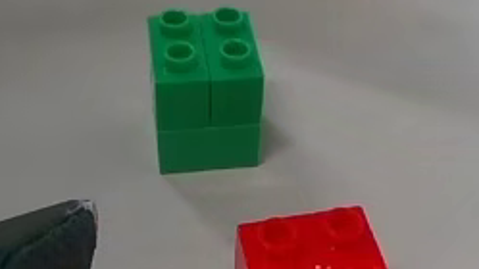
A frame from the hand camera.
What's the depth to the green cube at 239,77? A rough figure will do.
21cm

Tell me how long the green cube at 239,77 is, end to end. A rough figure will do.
4cm

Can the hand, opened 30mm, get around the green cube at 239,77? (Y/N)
Y

